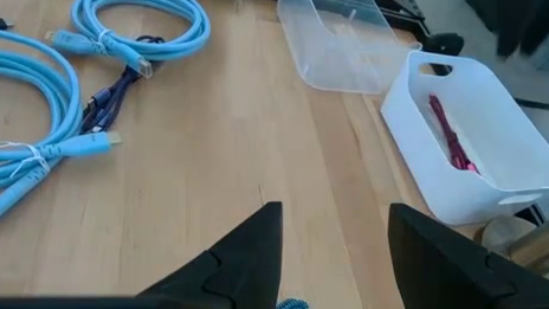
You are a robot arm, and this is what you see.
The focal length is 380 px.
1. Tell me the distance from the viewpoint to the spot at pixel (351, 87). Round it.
48 cm
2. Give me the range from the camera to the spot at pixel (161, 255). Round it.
29 cm
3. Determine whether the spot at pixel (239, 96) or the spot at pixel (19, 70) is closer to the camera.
The spot at pixel (19, 70)
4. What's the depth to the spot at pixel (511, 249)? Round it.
36 cm
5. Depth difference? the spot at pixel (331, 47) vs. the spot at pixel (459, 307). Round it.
36 cm
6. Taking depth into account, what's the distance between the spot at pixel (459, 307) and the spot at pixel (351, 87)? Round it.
44 cm
